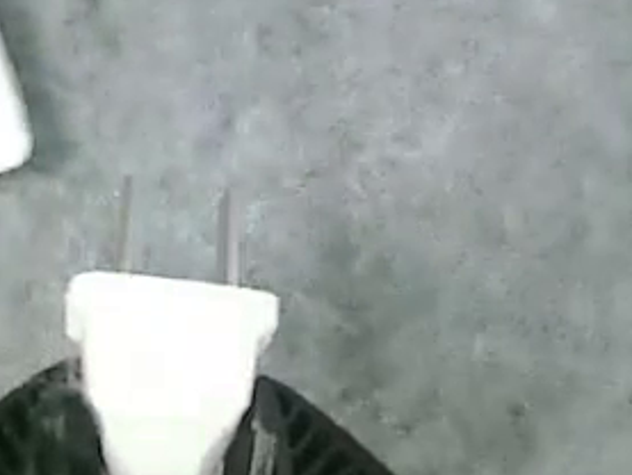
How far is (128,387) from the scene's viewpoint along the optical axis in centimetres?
11.8

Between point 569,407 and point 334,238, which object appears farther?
point 569,407

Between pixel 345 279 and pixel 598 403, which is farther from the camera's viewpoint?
pixel 598 403

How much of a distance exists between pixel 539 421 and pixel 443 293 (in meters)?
0.045

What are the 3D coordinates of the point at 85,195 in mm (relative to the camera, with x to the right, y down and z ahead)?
(-48, -9, 213)

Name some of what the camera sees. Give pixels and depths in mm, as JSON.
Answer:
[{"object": "white plastic two-prong plug", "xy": [167, 345], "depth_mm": 119}]

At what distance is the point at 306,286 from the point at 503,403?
0.196 feet

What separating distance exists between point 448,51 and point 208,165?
0.056 meters

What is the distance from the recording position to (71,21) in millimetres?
201

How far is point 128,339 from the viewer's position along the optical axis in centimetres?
11.8

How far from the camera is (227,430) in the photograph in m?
0.120

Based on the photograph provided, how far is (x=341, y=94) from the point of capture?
0.219 m

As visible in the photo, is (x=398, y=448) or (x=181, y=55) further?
(x=398, y=448)

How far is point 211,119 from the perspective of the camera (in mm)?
214

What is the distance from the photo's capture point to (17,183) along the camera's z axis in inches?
8.19

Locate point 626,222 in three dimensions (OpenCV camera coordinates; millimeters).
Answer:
(72, -3, 246)

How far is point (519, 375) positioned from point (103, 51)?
0.125 metres

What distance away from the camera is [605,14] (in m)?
0.228
